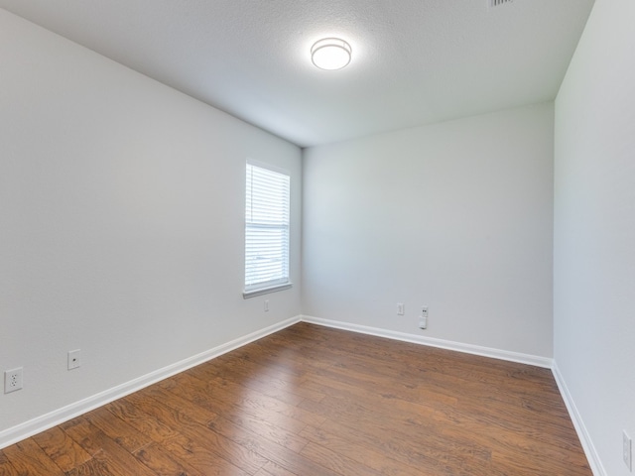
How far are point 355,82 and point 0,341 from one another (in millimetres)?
2919

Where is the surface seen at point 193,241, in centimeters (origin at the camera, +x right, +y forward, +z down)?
(-115, 282, 3)

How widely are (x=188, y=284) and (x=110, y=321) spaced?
0.67 metres

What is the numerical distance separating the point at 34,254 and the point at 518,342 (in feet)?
12.9

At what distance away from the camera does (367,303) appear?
12.4ft

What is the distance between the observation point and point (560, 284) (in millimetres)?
2510

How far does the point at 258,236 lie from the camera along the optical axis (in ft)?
11.7

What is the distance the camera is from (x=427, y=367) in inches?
110

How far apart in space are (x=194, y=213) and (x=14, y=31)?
5.17 ft

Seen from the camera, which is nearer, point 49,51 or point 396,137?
point 49,51

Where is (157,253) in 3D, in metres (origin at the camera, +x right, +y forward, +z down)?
(-1.34, 2.52, 0.13)

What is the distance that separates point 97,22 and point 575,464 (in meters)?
3.69

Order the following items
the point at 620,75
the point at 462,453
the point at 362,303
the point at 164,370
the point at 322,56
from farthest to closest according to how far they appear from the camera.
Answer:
1. the point at 362,303
2. the point at 164,370
3. the point at 322,56
4. the point at 462,453
5. the point at 620,75

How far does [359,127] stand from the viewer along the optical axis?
11.4ft

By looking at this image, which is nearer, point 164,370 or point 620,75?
point 620,75

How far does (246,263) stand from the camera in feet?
11.2

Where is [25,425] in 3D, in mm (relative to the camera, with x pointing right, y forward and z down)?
(-1737, 1793, 1117)

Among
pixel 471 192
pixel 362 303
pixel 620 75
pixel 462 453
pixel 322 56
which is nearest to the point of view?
pixel 620 75

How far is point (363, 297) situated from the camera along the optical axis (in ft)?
12.5

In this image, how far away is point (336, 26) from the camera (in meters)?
1.82

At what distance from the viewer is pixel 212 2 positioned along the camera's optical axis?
166 cm

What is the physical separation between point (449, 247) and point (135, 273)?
9.86 ft
